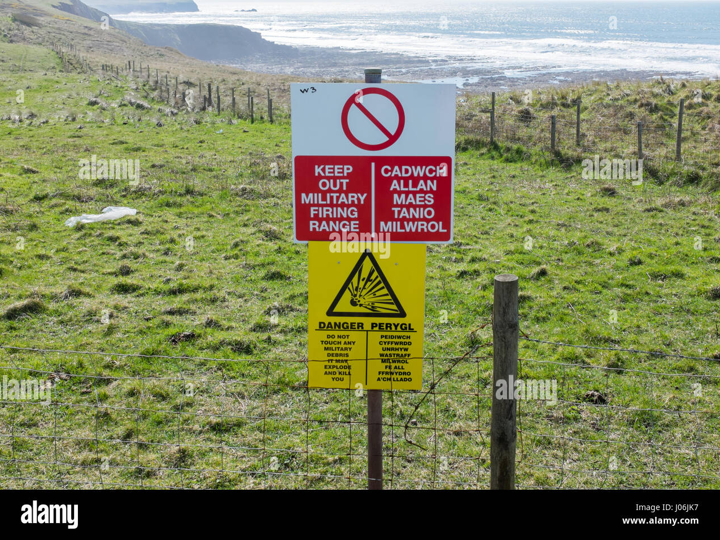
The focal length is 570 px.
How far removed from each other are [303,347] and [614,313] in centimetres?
518

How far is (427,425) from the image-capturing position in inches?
264

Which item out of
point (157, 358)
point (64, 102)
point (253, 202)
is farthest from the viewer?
point (64, 102)

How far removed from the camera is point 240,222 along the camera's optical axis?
14.3m

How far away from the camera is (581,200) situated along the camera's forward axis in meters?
15.8

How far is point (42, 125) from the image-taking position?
85.9 feet

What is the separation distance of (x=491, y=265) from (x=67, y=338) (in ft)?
25.6

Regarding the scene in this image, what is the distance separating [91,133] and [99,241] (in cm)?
1418

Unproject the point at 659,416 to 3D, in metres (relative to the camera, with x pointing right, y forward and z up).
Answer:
(3.51, 6.65, -1.72)

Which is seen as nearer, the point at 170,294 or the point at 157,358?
the point at 157,358

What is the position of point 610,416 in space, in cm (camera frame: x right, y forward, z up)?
(298, 674, -174)

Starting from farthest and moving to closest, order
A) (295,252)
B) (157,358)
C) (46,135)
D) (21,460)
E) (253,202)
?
(46,135)
(253,202)
(295,252)
(157,358)
(21,460)

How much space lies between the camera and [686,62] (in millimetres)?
70708

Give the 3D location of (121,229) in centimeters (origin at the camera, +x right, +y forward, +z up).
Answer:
(-566, 1343, 96)

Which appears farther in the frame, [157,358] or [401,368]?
[157,358]

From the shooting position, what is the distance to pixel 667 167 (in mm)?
17161

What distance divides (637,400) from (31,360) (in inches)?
313

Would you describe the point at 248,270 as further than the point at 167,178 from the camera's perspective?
No

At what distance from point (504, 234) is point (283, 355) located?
23.9 ft

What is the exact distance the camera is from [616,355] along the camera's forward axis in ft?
26.6

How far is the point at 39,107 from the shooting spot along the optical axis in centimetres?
3015

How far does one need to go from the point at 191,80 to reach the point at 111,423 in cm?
4653

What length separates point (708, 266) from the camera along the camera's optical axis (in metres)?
11.3
